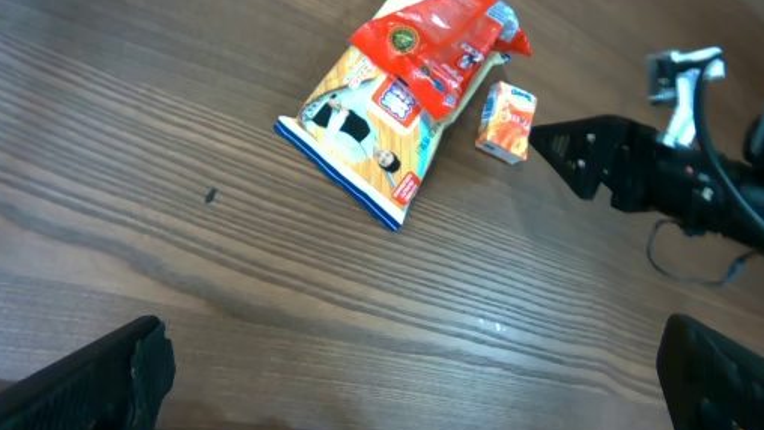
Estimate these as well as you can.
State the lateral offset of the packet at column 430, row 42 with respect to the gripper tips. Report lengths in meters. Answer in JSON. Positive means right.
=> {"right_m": 0.013}
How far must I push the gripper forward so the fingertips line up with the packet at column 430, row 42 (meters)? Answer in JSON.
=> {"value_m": 0.369}
